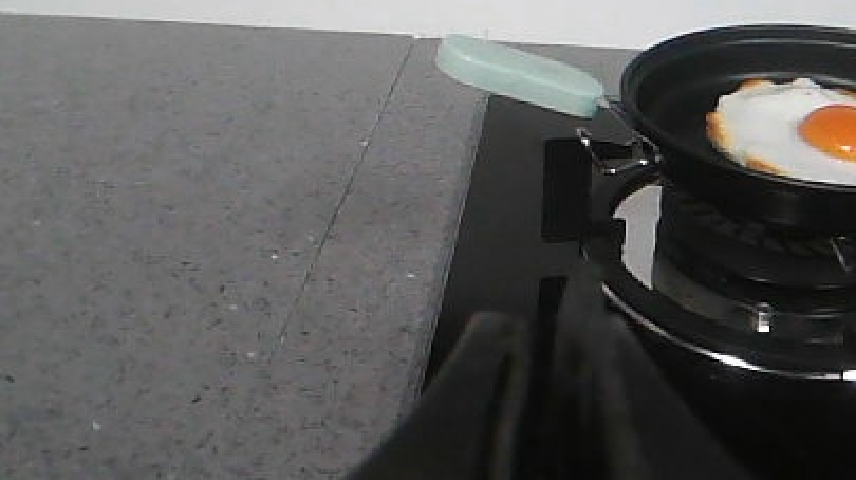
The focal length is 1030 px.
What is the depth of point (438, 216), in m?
0.507
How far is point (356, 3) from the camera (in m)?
0.717
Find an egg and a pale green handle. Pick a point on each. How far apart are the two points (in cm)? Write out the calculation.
Egg: pixel (808, 132), depth ≈ 42.5 cm
Pale green handle: pixel (495, 68), depth ≈ 37.0 cm
Gap across the image ≈ 12.7 cm
Depth gap = 42.5 - 37.0 = 5.5 cm
Total distance = √(gap across the image² + depth gap²) = √(12.7² + 5.5²) = 13.8 cm
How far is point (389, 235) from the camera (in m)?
0.488
